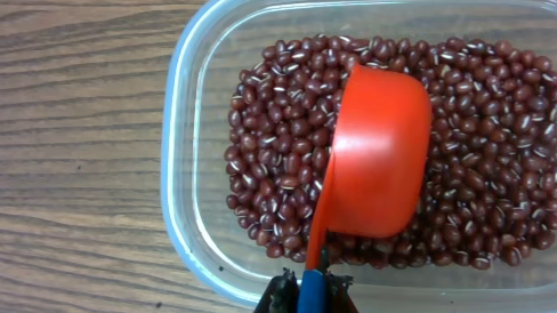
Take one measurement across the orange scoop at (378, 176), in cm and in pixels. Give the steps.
True span ≈ 3.2 cm
Endpoints: (328, 165), (421, 187)
Span in pixels = sqrt((421 - 328)^2 + (187 - 165)^2) = 96 px
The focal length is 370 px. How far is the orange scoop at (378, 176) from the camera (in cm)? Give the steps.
Distance = focal length * true span / span in pixels = 370 * 3.2 / 96 = 12.3 cm
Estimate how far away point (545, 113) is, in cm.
14.5
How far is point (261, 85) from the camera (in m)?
0.153
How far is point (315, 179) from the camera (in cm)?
14.3
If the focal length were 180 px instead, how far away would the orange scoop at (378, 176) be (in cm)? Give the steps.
Distance = focal length * true span / span in pixels = 180 * 3.2 / 96 = 6.0 cm
